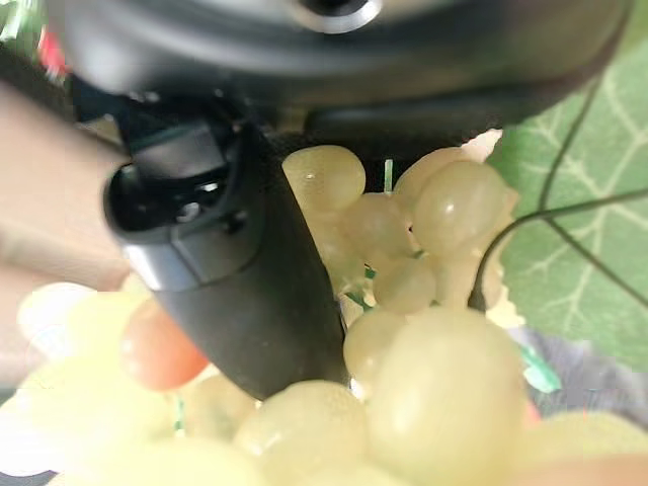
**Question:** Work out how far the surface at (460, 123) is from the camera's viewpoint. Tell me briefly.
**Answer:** The camera is separated from the surface at (460, 123) by 6 centimetres.

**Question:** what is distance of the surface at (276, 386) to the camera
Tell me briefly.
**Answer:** The surface at (276, 386) has a depth from the camera of 7 centimetres.

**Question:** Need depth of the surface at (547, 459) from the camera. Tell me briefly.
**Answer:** From the viewpoint of this photo, the surface at (547, 459) is 4 centimetres away.

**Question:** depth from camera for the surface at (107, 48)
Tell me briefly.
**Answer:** The surface at (107, 48) has a depth from the camera of 4 centimetres.

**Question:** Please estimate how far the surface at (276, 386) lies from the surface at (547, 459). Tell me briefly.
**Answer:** Measured point to point, the surface at (276, 386) and the surface at (547, 459) are 5 centimetres apart.

